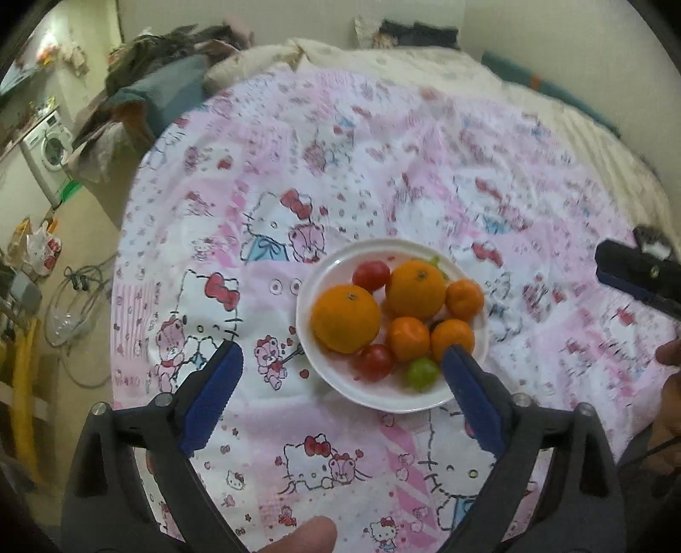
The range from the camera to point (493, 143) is 47.5 cm.
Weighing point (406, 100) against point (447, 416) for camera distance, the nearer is point (447, 416).
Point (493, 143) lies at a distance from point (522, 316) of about 42.7 cm.
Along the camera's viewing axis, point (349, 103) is 52.8 cm out.
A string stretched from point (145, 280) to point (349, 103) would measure 55.6 cm.
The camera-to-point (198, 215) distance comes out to 30.9 cm.
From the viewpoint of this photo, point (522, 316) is 26.5 cm away.
